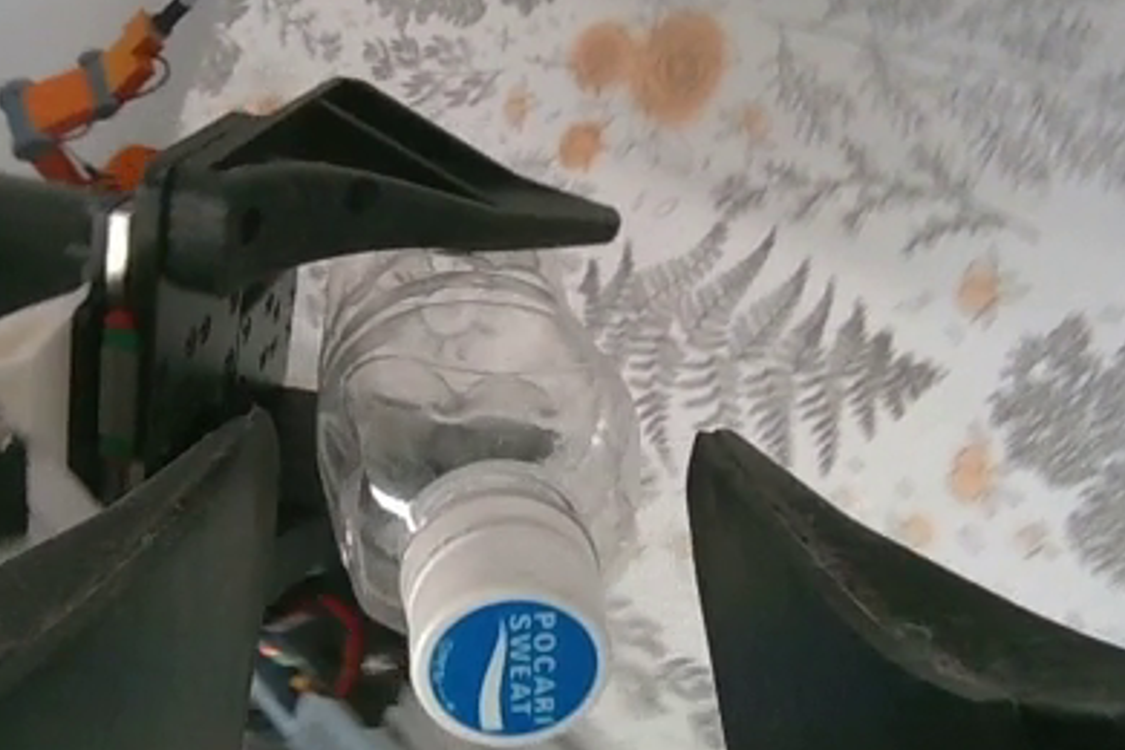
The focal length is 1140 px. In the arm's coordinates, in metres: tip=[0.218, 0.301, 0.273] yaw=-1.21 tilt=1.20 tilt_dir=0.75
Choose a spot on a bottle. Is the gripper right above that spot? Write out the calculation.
Bottle: pixel (448, 376)
Going straight down, the gripper lands at: (1114, 478)
Gap right in the image ≈ -0.043 m
Gap up in the image ≈ 0.015 m
Image right, in the arm's axes = (cos(yaw), sin(yaw)) = (cos(-1.21), sin(-1.21)) = (0.353, -0.936)
Image up, in the arm's axes = (-sin(yaw), cos(yaw)) = (0.936, 0.353)
Move = gap right × image right + gap up × image up = -0.043 × (0.353, -0.936) + 0.015 × (0.936, 0.353) = (-0.001, 0.046) m
Goal = tip + move = (0.218, 0.301) + (-0.001, 0.046) = (0.217, 0.347) m
Length of the move = √((-0.001)² + 0.046²) = 0.046 m
Lined up (within 0.02 m)? 0.046 ≥ 0.02, so no
